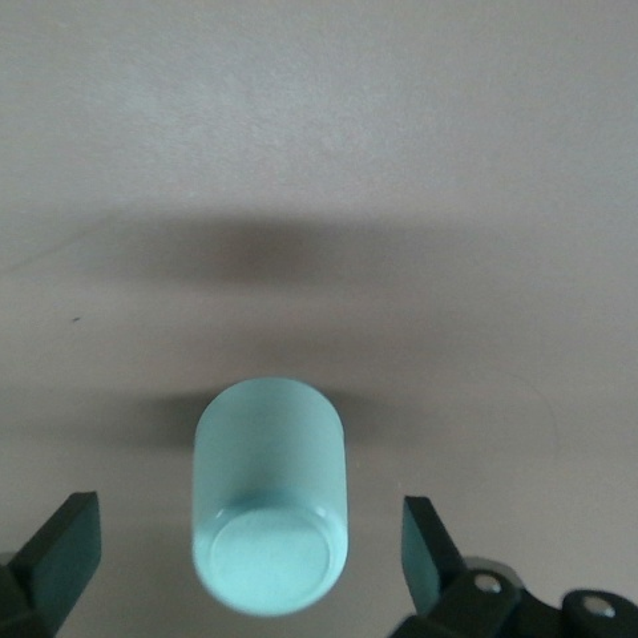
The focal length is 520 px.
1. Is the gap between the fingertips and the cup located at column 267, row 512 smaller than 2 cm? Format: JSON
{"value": true}
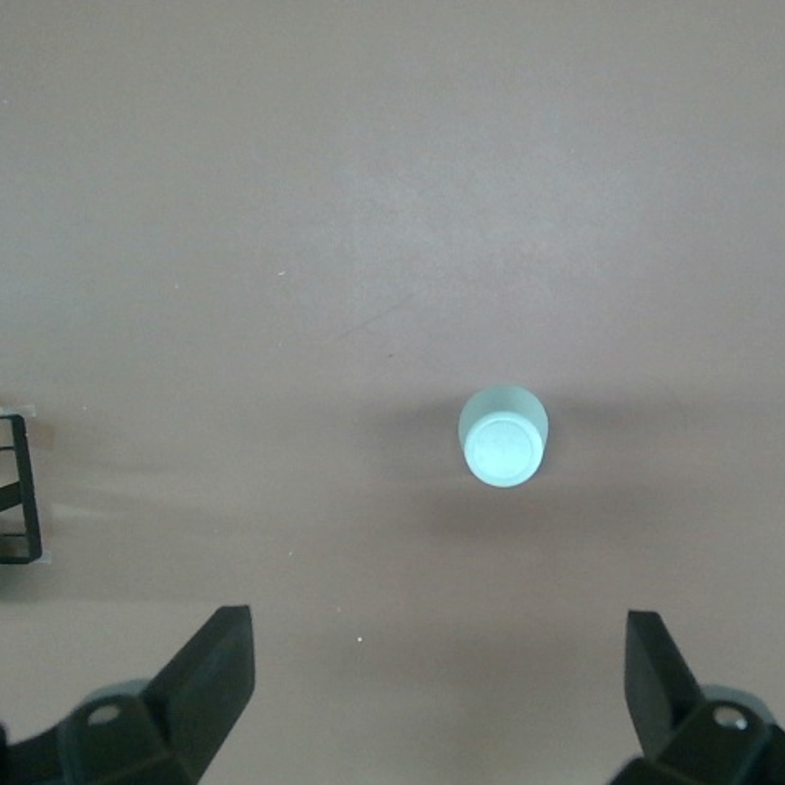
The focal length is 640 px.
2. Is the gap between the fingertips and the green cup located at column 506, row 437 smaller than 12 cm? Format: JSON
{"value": false}
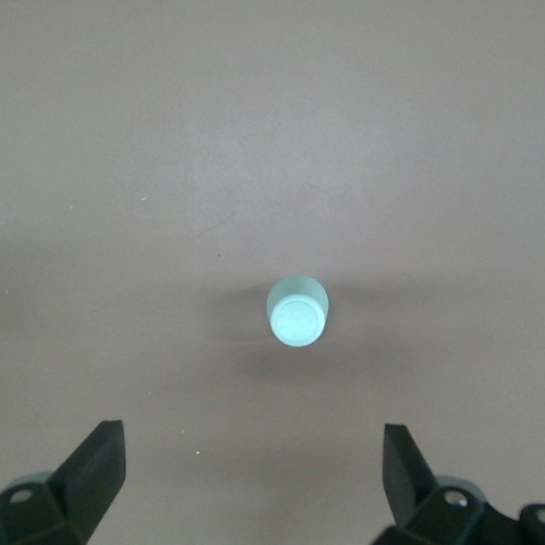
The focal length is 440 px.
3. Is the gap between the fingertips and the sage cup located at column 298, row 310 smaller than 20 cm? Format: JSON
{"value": false}
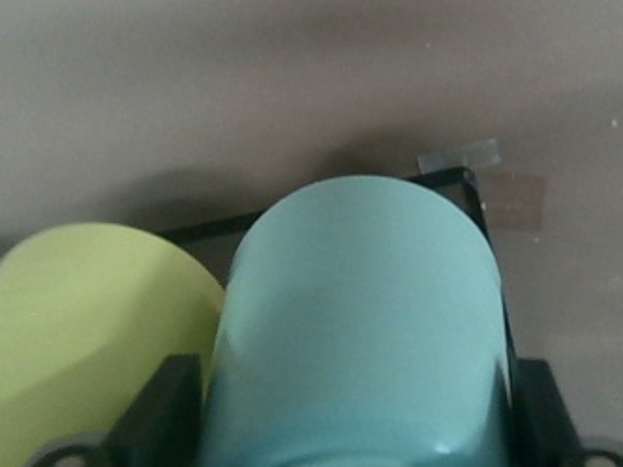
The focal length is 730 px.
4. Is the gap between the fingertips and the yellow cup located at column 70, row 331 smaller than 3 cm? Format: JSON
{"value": false}
